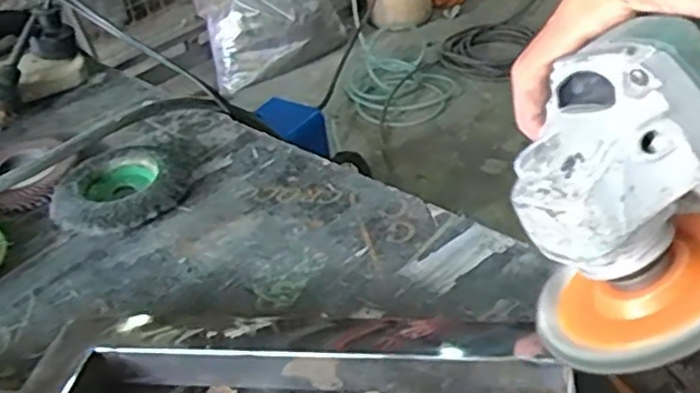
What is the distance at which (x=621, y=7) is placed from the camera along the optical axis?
29.3 centimetres

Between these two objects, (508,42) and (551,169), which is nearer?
(551,169)

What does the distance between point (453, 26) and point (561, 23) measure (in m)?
2.228

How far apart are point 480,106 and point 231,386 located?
67.04 inches

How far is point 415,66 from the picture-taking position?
7.209ft

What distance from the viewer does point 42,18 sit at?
62.5 centimetres

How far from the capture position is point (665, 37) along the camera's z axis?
0.267 meters

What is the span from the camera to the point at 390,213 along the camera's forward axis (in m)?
0.451

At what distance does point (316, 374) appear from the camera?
0.353 metres

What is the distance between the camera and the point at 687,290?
0.932 feet

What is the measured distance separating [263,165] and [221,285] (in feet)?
0.397

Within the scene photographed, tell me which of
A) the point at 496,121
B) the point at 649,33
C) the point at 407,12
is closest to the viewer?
the point at 649,33

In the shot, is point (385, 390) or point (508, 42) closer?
point (385, 390)

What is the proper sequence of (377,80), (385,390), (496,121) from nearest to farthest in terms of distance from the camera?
(385,390) < (496,121) < (377,80)

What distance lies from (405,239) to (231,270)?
0.104m

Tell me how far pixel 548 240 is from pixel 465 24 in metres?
2.280

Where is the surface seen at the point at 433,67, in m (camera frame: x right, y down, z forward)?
(0.251, -0.388, 2.176)

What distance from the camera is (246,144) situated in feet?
1.773

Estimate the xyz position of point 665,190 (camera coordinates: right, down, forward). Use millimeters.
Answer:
(117, -2, 270)

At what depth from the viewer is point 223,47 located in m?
2.219

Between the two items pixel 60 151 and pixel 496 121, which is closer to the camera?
pixel 60 151

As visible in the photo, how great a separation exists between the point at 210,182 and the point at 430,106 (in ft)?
5.107

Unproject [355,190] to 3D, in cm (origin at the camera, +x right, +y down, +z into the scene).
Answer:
(0.3, -0.4, 47.5)
